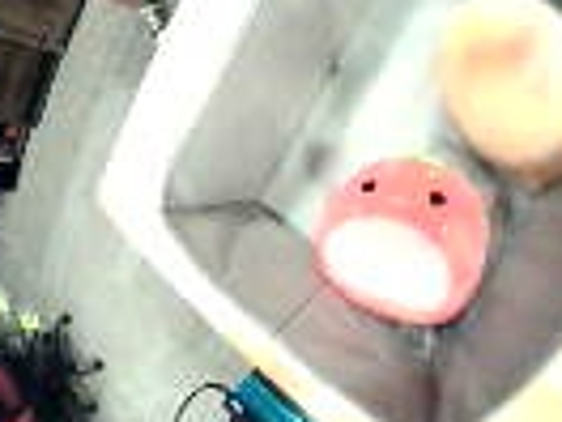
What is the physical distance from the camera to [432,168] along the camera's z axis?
0.230 meters

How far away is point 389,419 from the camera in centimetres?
15.7

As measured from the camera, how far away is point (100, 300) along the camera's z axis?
1622 millimetres

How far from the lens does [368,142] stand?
30.0 centimetres

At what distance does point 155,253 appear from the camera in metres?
0.407

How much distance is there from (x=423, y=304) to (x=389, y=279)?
30 millimetres

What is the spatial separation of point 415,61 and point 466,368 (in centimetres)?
24.8

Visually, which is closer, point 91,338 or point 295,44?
point 295,44

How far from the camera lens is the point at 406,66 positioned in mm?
279

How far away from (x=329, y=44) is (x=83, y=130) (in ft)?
5.862

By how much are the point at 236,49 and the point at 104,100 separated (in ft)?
5.483

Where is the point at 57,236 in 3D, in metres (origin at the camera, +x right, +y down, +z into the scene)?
(-1.422, 0.190, 1.752)

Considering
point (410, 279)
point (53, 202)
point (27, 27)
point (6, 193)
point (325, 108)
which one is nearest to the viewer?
point (410, 279)

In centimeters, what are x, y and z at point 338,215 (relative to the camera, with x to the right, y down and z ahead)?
(4.4, 0.3, 25.2)

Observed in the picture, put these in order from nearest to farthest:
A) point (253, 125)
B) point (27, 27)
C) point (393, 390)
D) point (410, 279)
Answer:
1. point (393, 390)
2. point (410, 279)
3. point (253, 125)
4. point (27, 27)

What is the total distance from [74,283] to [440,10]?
212.5cm

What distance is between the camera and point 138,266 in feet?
4.863

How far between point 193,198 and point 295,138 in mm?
134

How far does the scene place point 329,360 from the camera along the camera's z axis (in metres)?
0.183

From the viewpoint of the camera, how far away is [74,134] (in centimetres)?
161.0

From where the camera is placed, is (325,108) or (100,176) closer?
(325,108)

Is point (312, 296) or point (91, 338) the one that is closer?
point (312, 296)

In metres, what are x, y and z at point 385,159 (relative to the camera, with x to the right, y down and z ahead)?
(0.082, -0.039, 0.251)
